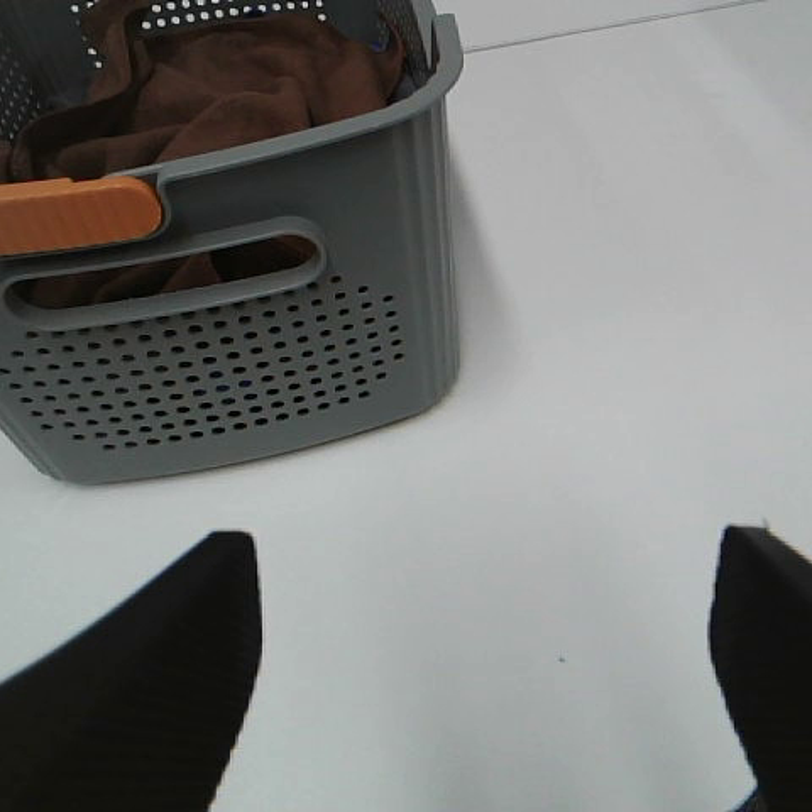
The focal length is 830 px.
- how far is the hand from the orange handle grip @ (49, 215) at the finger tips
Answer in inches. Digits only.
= 9.2
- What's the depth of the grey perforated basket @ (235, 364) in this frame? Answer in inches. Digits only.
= 14.9
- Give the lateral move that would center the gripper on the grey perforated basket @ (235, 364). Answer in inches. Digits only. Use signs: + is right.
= -4.3
